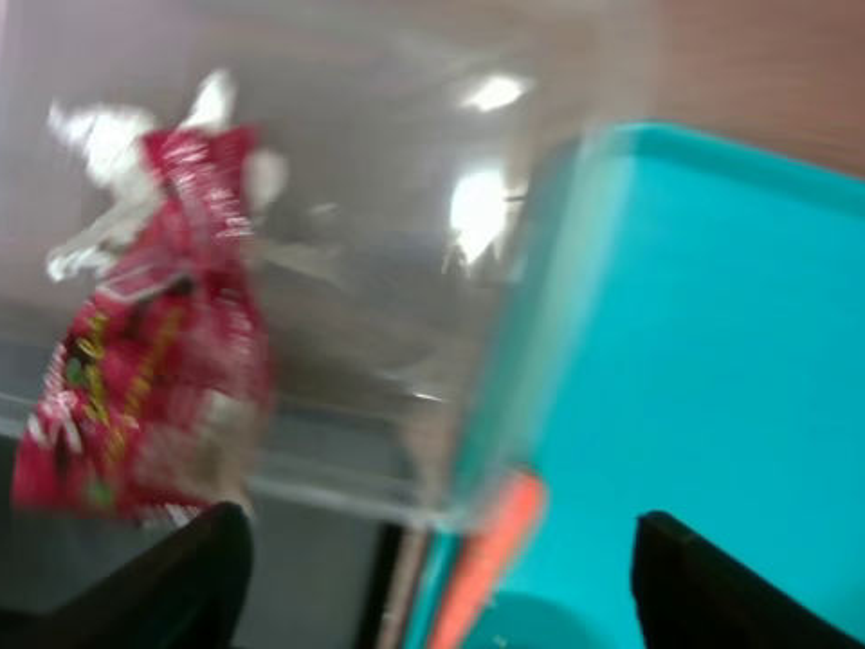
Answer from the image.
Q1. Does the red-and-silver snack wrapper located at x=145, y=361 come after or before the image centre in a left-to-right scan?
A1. before

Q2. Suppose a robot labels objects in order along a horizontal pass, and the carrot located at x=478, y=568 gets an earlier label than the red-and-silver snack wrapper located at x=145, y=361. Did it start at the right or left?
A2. right

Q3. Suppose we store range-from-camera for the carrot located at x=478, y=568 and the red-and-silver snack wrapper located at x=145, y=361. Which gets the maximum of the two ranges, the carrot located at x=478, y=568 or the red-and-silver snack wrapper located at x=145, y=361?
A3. the carrot

